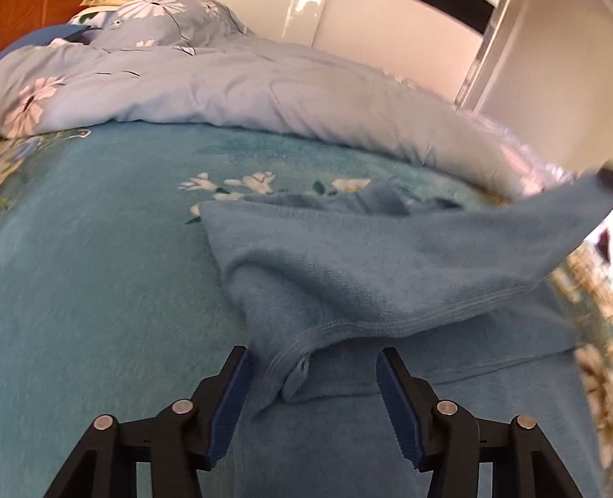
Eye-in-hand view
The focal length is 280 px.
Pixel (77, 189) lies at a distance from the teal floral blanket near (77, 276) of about 0.114 metres.
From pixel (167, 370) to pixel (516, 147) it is 0.847 metres.
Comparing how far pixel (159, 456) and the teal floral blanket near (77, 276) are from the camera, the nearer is pixel (159, 456).
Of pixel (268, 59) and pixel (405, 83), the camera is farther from pixel (405, 83).
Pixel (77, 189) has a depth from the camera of 0.198 metres.
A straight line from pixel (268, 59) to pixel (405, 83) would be 0.766 metres long.
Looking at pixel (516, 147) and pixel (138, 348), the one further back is pixel (516, 147).
